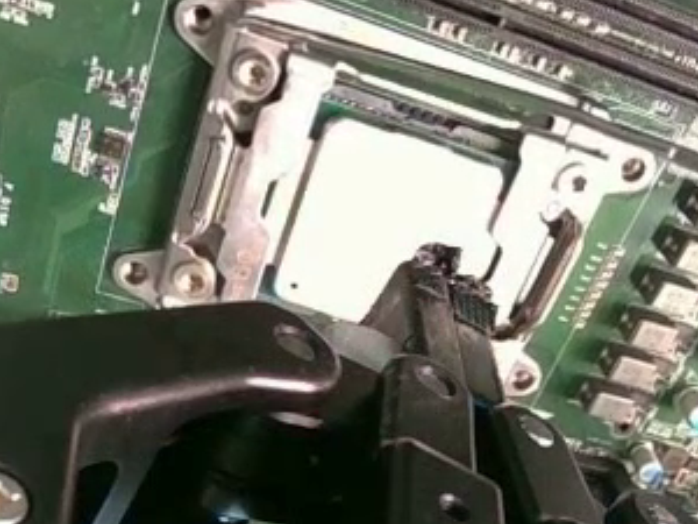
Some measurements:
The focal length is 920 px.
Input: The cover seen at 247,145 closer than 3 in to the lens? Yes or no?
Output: No
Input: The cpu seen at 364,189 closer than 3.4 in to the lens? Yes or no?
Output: No
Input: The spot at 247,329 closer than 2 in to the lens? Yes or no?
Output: No
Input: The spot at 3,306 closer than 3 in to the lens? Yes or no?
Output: No
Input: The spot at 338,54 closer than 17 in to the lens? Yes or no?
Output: Yes
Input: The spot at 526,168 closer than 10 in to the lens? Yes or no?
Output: Yes
